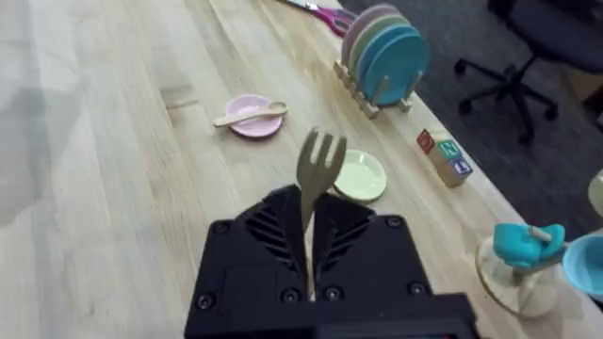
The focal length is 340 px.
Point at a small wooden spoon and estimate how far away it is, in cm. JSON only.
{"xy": [275, 109], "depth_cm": 49.4}
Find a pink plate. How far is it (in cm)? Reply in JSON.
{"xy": [258, 127], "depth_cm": 47.8}
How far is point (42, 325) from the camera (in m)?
0.300
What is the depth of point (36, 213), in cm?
35.5
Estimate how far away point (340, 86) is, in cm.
57.6
